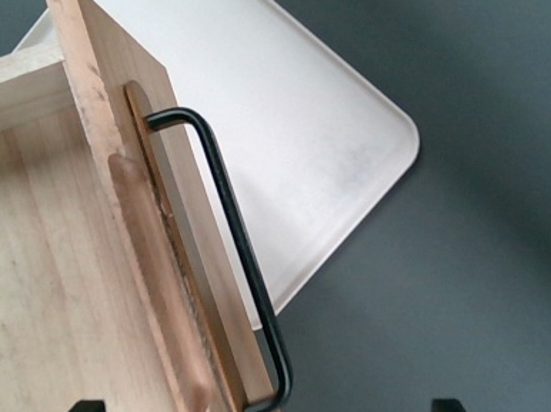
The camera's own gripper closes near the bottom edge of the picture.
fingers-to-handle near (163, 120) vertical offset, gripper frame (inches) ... 3.5 up
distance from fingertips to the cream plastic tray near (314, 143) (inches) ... 15.9
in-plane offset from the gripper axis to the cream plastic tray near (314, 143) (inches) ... 0.9 right, 3.1 up
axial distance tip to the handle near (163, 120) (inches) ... 5.5
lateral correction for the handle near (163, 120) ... left
